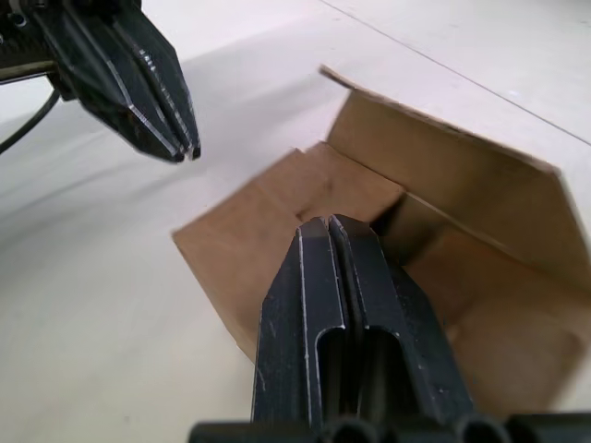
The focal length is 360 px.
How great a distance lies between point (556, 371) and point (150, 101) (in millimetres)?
119

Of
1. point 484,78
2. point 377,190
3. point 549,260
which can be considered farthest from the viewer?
point 484,78

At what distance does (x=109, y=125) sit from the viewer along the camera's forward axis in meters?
0.113

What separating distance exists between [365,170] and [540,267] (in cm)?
5.8

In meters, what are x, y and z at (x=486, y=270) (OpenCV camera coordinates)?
(0.047, 0.013, 0.088)

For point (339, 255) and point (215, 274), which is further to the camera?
point (215, 274)

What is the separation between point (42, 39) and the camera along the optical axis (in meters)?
0.126

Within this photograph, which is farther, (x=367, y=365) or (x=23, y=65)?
(x=23, y=65)

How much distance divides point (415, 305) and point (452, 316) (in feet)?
0.086

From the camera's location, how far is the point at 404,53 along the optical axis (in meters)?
0.304

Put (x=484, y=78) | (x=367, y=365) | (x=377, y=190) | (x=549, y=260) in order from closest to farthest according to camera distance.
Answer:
(x=367, y=365)
(x=549, y=260)
(x=377, y=190)
(x=484, y=78)

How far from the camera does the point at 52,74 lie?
135 millimetres

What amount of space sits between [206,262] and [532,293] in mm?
85

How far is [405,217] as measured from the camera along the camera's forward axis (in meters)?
0.112

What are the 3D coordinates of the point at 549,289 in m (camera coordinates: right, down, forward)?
(0.059, 0.016, 0.083)

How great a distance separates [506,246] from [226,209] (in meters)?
0.081

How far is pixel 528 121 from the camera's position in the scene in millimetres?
223

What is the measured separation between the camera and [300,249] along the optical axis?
0.075 m

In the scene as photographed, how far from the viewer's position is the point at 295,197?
0.389 feet

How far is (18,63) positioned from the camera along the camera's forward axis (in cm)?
12.7

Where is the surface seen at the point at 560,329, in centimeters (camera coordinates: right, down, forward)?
(5.8, 2.4, 7.8)

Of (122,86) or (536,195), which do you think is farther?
(122,86)

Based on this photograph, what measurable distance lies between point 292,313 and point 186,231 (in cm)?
6.5
